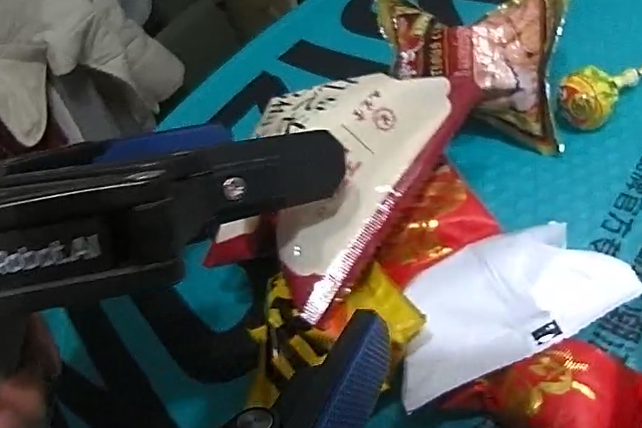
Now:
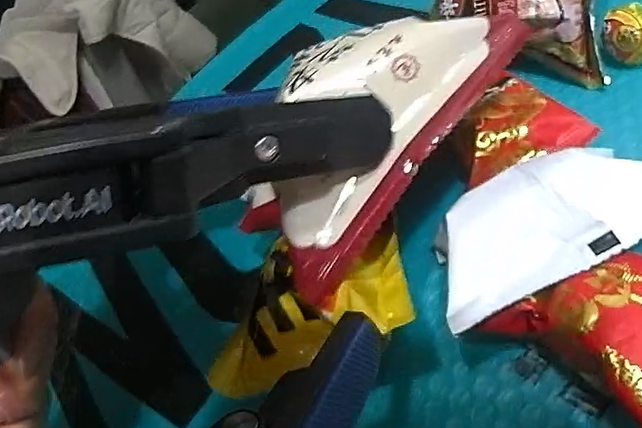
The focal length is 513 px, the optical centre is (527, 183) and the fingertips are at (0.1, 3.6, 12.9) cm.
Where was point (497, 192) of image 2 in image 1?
[451, 273]
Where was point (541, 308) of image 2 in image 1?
[491, 390]
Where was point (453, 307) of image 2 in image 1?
[412, 380]
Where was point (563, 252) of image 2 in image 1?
[510, 338]
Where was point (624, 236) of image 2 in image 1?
[565, 327]
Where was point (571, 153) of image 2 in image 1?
[519, 239]
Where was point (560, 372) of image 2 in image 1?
out of view
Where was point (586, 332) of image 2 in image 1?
[532, 416]
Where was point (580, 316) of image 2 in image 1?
[525, 401]
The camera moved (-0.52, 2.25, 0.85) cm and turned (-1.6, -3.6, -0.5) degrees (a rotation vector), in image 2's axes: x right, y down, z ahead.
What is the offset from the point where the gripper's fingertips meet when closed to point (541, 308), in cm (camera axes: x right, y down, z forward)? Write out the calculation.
Same point in image 1: (491, 390)
Lens distortion: too large to triangulate
Depth by eye: about 13.1 cm
Right of the camera = (x - centre x) * depth / focal length = (541 - 527) * 13.1 / 513 = 0.4 cm
Down from the camera = (y - centre y) * depth / focal length = (308 - 183) * 13.1 / 513 = 3.2 cm
From the fingertips = (right, down, depth) - fingertips = (0.4, 3.2, 13.1) - (0.1, 3.6, 12.9) = (0.3, -0.4, 0.2) cm
Is that point where the fingertips would close? yes
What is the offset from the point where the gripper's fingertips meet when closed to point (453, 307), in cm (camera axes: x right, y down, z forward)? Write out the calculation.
Same point in image 1: (412, 380)
Lens distortion: too large to triangulate
Depth by eye: about 13.3 cm
Right of the camera = (x - centre x) * depth / focal length = (453 - 527) * 13.3 / 513 = -1.9 cm
Down from the camera = (y - centre y) * depth / focal length = (307 - 183) * 13.3 / 513 = 3.2 cm
From the fingertips = (right, down, depth) - fingertips = (-1.9, 3.2, 13.3) - (0.1, 3.6, 12.9) = (-2.0, -0.4, 0.4) cm
Is that point where the fingertips would close? maybe
